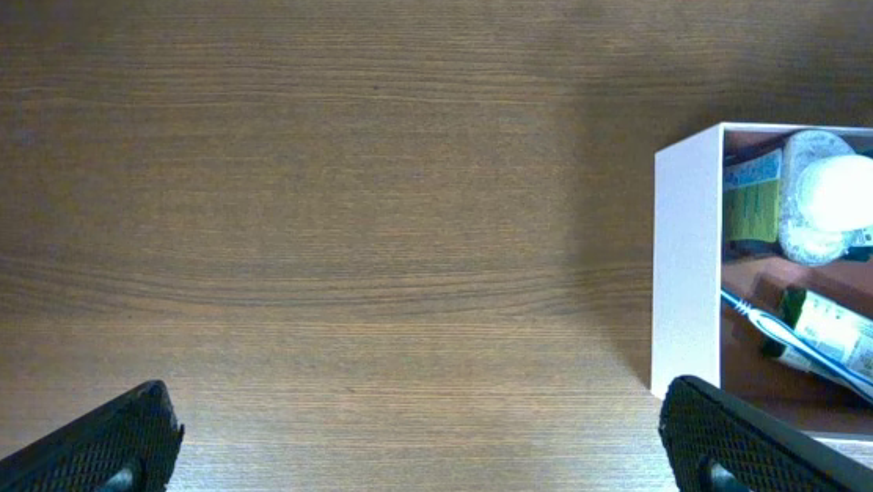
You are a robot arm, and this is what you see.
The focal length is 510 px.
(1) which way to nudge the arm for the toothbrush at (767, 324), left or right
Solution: Right
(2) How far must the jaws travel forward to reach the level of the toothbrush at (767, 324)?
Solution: 232 millimeters
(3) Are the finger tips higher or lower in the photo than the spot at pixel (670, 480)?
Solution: Higher
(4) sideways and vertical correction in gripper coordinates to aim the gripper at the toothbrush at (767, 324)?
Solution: Right: 249 millimeters; down: 157 millimeters
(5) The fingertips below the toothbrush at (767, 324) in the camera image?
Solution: Yes
